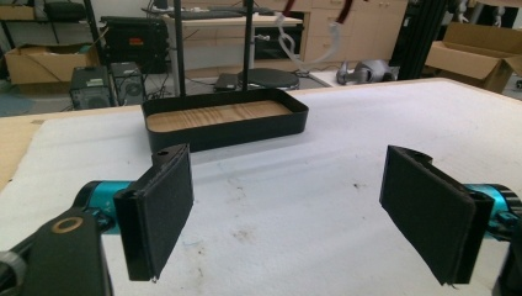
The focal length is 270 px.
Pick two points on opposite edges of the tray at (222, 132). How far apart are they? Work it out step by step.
Real size ≈ 20.9 cm
Opposite edges: (146, 128), (308, 111)
Apparent size = √((308 − 146)² + (128 − 111)²) = 163 px
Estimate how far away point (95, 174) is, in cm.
26.2
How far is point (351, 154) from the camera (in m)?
0.328
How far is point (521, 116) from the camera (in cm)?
49.8
